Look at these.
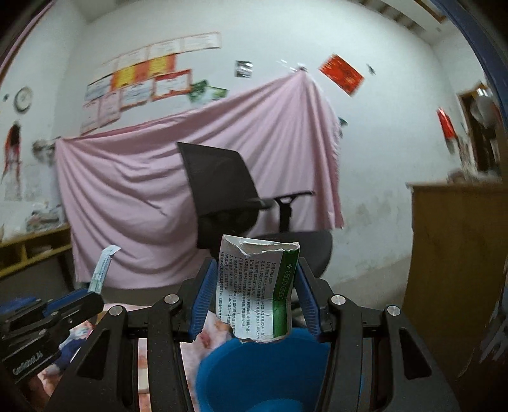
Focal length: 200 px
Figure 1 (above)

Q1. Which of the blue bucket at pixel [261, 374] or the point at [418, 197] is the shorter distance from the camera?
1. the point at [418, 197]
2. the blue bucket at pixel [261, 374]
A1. 2.

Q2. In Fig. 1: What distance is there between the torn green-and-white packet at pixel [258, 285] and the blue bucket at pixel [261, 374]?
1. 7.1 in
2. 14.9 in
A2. 2.

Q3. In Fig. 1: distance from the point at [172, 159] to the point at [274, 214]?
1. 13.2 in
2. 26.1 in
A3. 2.

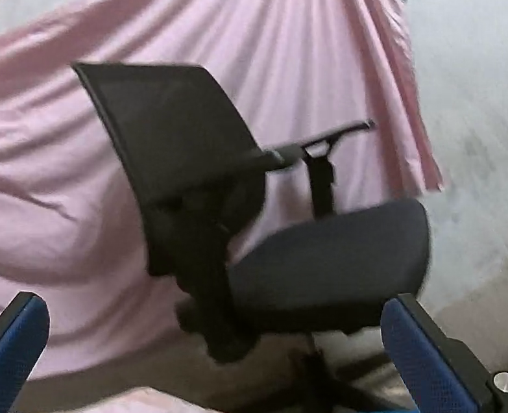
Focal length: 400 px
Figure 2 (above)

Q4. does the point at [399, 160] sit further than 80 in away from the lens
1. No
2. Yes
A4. 1.

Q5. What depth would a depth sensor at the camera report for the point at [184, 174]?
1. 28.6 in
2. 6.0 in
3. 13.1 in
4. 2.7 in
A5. 1.

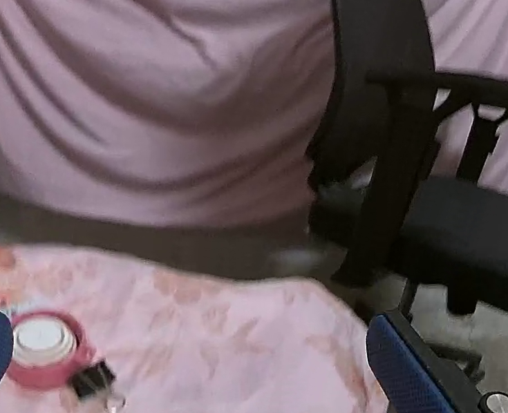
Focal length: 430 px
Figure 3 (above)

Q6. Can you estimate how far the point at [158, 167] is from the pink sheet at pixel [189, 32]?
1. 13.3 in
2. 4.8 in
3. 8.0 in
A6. 1.

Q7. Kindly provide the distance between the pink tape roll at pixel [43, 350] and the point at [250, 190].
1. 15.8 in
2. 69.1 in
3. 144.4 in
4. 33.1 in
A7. 4.

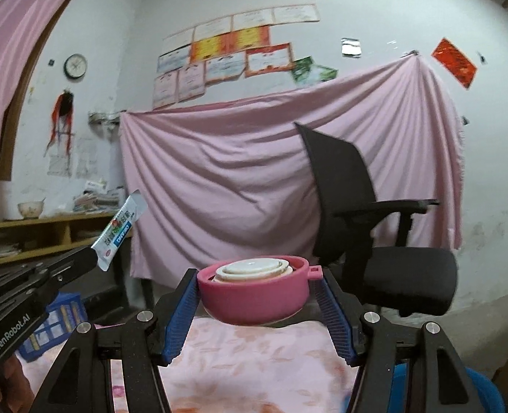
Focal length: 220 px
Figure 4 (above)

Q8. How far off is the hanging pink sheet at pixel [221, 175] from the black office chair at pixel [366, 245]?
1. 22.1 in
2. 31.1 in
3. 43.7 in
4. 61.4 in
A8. 2.

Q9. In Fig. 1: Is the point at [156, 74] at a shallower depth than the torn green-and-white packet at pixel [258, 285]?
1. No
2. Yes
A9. 1.

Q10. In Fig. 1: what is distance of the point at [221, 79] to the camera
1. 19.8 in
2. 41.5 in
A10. 2.

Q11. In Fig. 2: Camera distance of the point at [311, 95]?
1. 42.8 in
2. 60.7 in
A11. 1.

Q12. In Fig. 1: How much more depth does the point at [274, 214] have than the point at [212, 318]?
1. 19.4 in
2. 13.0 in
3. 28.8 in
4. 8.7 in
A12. 3.

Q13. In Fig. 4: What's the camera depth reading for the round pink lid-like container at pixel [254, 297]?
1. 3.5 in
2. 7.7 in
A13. 1.

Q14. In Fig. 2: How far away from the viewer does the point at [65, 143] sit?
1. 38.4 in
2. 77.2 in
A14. 1.

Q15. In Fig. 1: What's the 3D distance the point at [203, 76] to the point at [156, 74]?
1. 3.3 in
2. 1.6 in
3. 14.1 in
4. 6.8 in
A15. 3.

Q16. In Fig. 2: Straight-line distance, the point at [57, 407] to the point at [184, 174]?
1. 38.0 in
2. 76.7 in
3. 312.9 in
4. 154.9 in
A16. 1.

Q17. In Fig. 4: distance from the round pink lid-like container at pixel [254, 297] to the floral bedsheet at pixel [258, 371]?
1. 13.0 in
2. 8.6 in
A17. 2.

